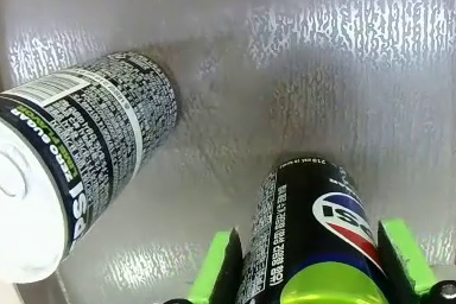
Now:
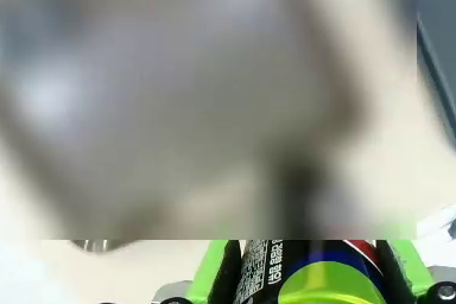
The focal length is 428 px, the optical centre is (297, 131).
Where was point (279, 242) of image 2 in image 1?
on the gripper
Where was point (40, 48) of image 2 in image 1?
hidden
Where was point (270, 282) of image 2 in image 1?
on the gripper
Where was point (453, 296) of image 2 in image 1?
on the gripper
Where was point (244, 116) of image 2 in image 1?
out of view
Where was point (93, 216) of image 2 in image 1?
out of view
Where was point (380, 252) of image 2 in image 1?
on the gripper
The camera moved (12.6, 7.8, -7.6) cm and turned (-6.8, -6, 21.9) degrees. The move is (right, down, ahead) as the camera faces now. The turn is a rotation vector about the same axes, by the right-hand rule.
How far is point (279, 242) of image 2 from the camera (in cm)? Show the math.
Same point in image 1: it moves with the camera, so can't triangulate
Estimated depth: about 12.5 cm
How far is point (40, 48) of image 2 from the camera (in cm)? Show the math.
Same point in image 1: hidden, so can't triangulate
Estimated depth: about 29.7 cm
